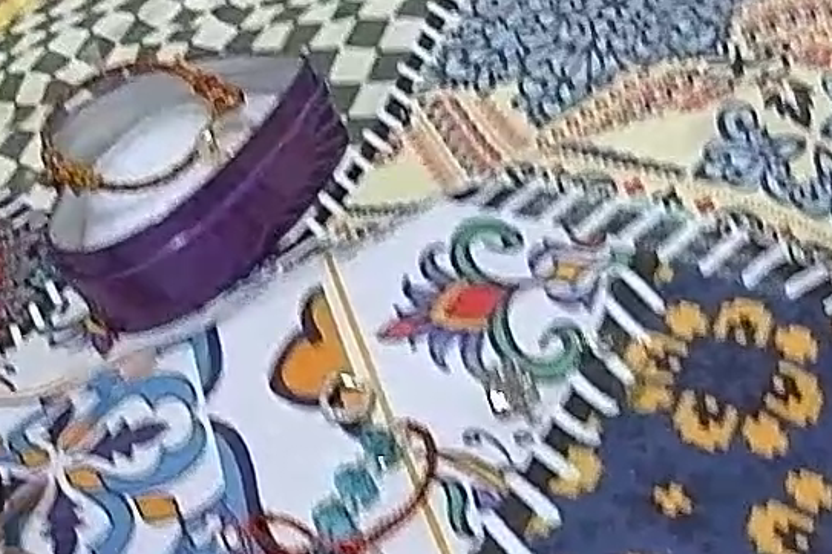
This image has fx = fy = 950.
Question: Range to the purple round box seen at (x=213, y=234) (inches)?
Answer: 10.4 inches

